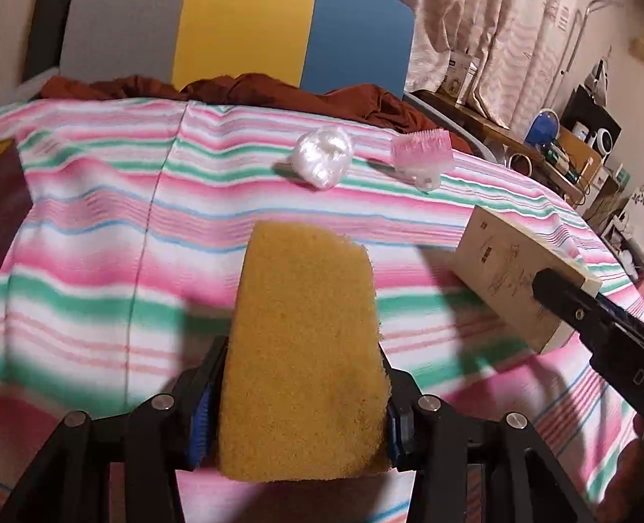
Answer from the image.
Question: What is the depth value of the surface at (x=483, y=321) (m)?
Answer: 0.18

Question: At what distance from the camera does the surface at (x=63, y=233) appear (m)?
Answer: 0.13

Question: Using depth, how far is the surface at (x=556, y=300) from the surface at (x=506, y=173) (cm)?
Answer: 51

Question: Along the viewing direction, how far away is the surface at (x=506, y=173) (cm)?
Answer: 53

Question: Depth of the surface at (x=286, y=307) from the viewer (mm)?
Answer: 95

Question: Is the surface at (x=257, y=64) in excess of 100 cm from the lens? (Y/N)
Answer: N.

